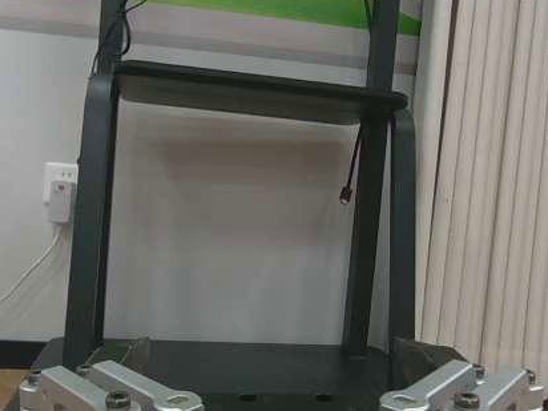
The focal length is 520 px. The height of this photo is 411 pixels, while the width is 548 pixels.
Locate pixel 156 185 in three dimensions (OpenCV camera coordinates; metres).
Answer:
(-0.249, -0.041, 1.089)

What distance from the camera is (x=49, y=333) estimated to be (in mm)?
1061

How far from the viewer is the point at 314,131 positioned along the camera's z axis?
3.763 ft

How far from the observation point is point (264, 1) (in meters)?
1.115

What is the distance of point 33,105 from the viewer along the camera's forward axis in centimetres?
103.7

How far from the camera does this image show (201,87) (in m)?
0.839

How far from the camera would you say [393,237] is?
90.8cm

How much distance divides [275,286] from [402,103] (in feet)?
1.582

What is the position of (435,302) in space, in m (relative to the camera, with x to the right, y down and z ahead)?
(0.322, 0.196, 1.051)

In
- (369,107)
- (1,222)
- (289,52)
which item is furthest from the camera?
(289,52)

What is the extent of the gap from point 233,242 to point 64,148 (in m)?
0.401

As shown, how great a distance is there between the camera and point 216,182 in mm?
1112

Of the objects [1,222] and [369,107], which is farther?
[1,222]

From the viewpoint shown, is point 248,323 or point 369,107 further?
point 248,323

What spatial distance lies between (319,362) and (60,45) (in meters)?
0.820

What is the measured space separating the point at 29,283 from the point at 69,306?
0.355 m

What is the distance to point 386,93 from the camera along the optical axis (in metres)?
0.864

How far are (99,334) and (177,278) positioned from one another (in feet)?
0.675

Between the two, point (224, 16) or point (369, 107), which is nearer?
point (369, 107)

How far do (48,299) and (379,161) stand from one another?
738mm

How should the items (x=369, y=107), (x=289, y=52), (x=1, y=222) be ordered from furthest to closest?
(x=289, y=52)
(x=1, y=222)
(x=369, y=107)

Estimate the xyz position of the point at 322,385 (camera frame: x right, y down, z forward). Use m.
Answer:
(0.083, 0.313, 0.896)

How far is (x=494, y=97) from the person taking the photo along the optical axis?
3.483ft
